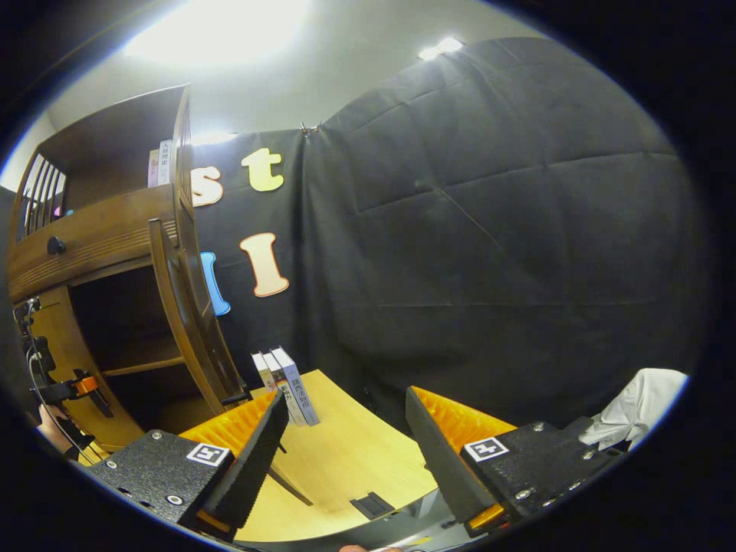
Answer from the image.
Query: Depth estimate for the point at (202, 283), please. Reply in plain English.
Result: 55.1 centimetres from the camera.
Query: How far is the point at (252, 334) from where the picture was taken? Reply in plain English.
Result: About 95.3 centimetres.
Query: Distance of the point at (270, 159) from the lens? Reply in plain English.
Result: The camera is 103.1 centimetres from the point at (270, 159).
Query: What's the range from the camera to the point at (255, 330)? Reply in plain English.
Result: 96.4 centimetres.
Query: Looking at this photo, is the point at (272, 284) farther from the camera than the point at (290, 448)?
Result: yes
Query: Estimate the camera's range to the point at (159, 385). Reply in plain English.
Result: 54.2 centimetres, roughly.
